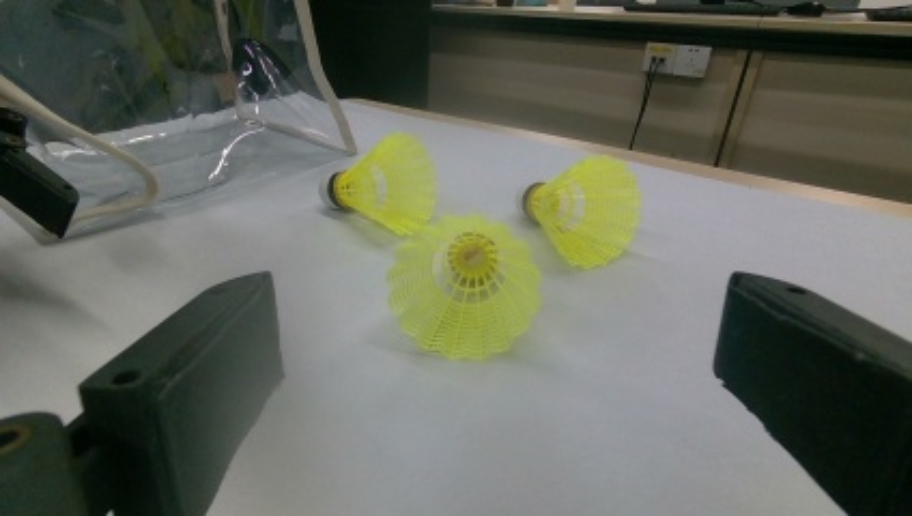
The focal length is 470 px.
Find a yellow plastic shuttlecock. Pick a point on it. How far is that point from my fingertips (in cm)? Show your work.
Where the fingertips would meet: pixel (492, 284), depth ≈ 11.2 cm
Yellow plastic shuttlecock: pixel (463, 278), depth ≈ 24.4 cm
Forward = object depth − fingertip depth = 24.4 − 11.2 = 13.2 cm
Right of the fingertips ≈ -0.5 cm
Down from the fingertips ≈ 0.4 cm
Distance = √(forward² + right² + down²) = √(13.2² + (-0.5)² + 0.4²) = 13.2 cm
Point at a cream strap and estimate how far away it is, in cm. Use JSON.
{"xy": [35, 108], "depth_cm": 24.7}
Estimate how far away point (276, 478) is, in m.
0.156
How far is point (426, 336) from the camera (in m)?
0.209
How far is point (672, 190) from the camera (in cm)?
37.4
